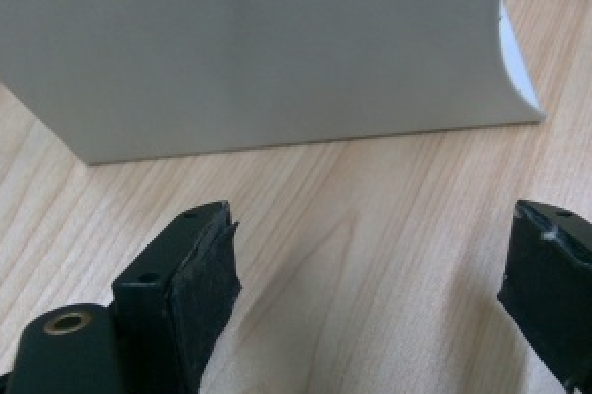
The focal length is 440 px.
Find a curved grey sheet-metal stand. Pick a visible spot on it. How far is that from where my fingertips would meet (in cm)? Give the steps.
Where the fingertips would meet: at (380, 250), depth ~ 11.2 cm
Curved grey sheet-metal stand: at (150, 77), depth ~ 10.7 cm
Ahead = object depth - fingertip depth = 10.7 - 11.2 = -0.5 cm
Right of the fingertips ~ -5.7 cm
Down from the fingertips ~ -4.3 cm
Straight-line distance = sqrt(ahead**2 + right**2 + down**2) = sqrt((-0.5)**2 + (-5.7)**2 + (-4.3)**2) = 7.2 cm
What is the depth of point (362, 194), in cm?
12.3
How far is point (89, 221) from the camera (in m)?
0.123
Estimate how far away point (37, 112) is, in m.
0.114
